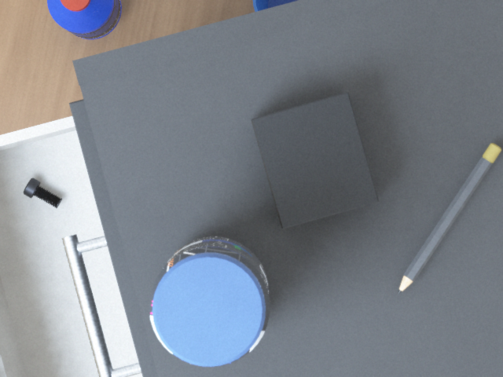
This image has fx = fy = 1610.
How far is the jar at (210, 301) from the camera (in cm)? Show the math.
True size: about 7.1 cm
Endpoints: (149, 309), (268, 294)
Size in the image = sqrt((268 - 149)^2 + (309 - 294)^2) = 120 px
Distance from the camera = focal length * true size / size in the image = 1610 * 7.1 / 120 = 95.3 cm
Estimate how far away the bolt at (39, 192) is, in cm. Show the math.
True size: about 3.0 cm
Endpoints: (26, 185), (59, 203)
Size in the image = sqrt((59 - 26)^2 + (203 - 185)^2) = 38 px
Distance from the camera = focal length * true size / size in the image = 1610 * 3.0 / 38 = 127.1 cm
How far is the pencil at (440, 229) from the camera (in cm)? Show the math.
True size: about 11.5 cm
Endpoints: (398, 293), (496, 145)
Size in the image = sqrt((496 - 398)^2 + (293 - 145)^2) = 178 px
Distance from the camera = focal length * true size / size in the image = 1610 * 11.5 / 178 = 104.0 cm
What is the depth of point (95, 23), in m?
1.618
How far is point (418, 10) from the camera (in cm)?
105.1
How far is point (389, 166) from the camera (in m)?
1.054
